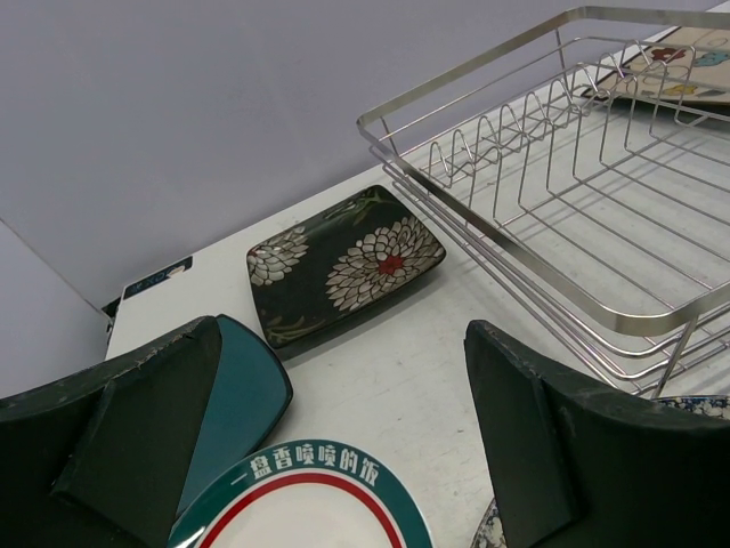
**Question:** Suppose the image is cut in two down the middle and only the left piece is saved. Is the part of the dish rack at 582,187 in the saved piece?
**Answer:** no

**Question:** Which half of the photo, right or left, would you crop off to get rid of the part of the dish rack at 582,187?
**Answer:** right

